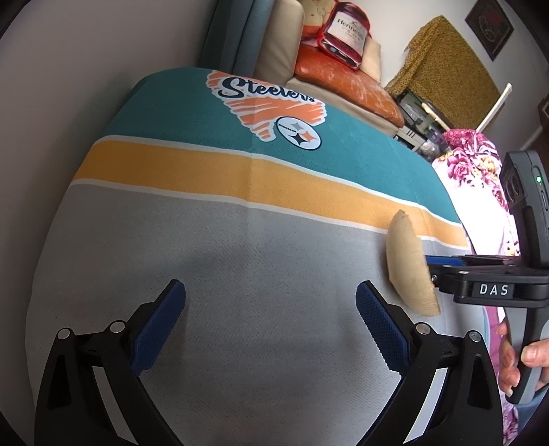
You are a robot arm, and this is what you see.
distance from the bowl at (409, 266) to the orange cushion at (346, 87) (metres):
0.893
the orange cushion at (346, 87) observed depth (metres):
0.761
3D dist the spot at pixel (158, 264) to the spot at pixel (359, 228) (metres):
0.174
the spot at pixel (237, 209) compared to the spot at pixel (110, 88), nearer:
spot at pixel (237, 209)
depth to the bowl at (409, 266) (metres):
0.149
